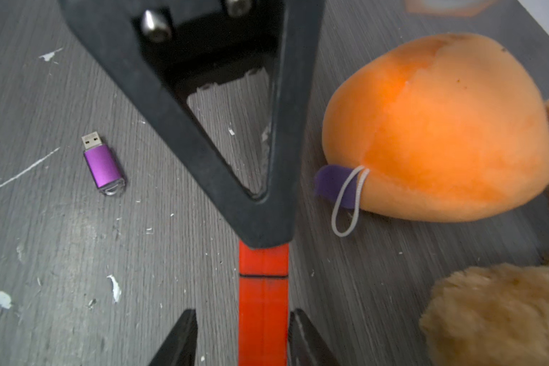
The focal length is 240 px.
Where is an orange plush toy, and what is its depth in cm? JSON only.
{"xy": [436, 121], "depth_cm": 11.4}
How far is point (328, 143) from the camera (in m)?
0.160
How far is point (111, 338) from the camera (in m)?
0.136
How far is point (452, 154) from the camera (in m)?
0.112
